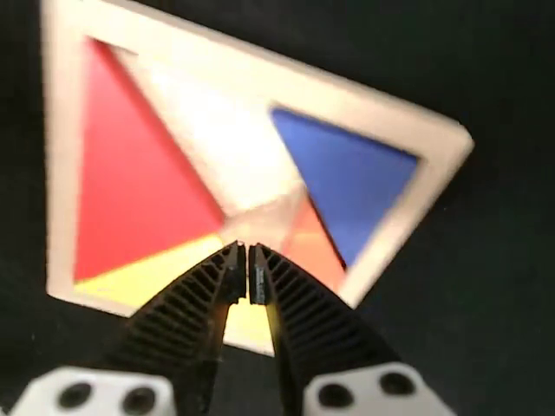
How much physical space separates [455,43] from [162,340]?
10.8 cm

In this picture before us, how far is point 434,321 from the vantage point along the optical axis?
0.571ft

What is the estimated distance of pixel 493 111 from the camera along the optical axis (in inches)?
4.70

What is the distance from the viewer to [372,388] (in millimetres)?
75

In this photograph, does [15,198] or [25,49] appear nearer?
[25,49]

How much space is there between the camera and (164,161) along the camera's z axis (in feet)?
0.422

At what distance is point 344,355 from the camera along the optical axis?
0.085 meters

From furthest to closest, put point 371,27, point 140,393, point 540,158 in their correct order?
point 540,158 > point 371,27 > point 140,393

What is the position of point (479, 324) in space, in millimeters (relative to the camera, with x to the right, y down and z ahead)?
(86, 52, 174)

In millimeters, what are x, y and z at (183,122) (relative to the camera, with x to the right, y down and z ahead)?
(-33, -28, 126)

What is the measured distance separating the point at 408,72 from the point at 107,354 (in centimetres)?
10.6

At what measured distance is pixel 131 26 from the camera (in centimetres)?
10.7

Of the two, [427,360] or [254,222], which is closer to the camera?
[254,222]

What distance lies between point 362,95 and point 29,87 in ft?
0.333

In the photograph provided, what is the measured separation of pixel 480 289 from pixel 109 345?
0.141 meters

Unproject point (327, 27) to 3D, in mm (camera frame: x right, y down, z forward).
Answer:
(11, -49, 107)

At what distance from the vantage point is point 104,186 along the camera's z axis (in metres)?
0.135

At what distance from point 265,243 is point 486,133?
8.4 centimetres

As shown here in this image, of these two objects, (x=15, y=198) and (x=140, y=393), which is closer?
(x=140, y=393)

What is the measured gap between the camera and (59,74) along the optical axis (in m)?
0.115

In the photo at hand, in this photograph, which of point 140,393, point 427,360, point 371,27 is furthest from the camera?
point 427,360

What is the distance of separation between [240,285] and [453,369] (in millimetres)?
131

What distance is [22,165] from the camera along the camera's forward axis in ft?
0.445
